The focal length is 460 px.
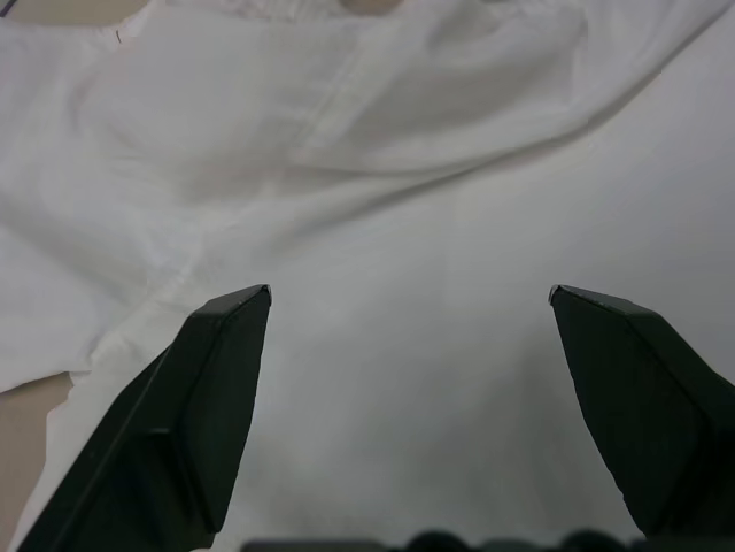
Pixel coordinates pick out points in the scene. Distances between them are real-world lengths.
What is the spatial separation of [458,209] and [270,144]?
0.280 ft

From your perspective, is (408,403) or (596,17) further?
(596,17)

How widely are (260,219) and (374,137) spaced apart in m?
0.056

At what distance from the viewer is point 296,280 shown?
0.542 feet

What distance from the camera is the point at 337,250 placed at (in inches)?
6.58

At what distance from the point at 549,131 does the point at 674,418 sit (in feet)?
0.428

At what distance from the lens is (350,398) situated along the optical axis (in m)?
0.140

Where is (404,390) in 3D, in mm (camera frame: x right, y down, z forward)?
(11, 34, 137)

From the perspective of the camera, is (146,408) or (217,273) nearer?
(146,408)

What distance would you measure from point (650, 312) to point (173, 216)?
18.2 centimetres

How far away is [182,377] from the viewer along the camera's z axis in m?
0.064

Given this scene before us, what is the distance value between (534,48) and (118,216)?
0.198 meters

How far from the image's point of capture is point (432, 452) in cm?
12.6

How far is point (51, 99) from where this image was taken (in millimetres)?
289

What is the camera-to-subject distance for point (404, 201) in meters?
0.170

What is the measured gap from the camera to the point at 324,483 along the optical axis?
129 millimetres

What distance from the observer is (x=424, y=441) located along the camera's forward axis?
0.128 m

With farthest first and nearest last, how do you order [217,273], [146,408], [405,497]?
[217,273], [405,497], [146,408]

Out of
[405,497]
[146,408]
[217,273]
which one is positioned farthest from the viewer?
[217,273]

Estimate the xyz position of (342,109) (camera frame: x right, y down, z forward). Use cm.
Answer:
(-1.0, -6.9, 18.4)

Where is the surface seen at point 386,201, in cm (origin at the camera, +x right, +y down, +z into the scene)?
(0.7, -2.9, 17.1)

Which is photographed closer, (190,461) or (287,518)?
(190,461)

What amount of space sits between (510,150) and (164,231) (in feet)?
0.478
